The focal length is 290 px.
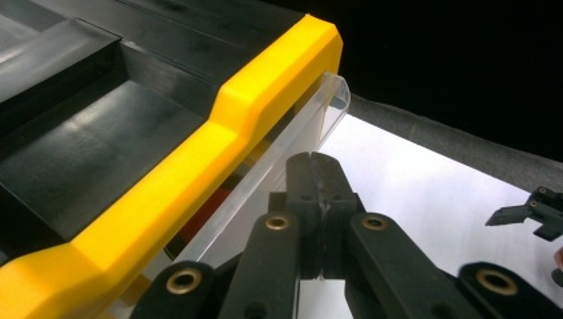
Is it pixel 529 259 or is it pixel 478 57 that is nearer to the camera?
pixel 529 259

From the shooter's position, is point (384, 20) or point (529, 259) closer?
point (529, 259)

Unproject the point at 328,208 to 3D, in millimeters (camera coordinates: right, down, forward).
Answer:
(13, 13, 79)

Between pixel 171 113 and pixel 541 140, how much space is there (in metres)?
1.76

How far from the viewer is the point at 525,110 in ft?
4.14

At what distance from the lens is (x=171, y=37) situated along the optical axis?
0.11 meters

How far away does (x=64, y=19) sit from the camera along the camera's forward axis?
123 mm

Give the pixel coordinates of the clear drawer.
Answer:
(279, 153)

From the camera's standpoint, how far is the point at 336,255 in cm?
8.1

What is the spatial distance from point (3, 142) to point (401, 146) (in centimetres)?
50.1

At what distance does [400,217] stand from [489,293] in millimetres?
390

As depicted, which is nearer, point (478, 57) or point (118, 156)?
point (118, 156)

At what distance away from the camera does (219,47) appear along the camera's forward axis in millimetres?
108

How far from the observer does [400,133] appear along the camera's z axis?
1517mm

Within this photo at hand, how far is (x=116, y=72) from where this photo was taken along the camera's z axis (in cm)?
11.0

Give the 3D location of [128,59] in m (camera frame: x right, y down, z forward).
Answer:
(-0.058, -0.038, 0.109)

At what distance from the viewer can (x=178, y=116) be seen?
3.79 inches

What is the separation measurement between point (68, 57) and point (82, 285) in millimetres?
84
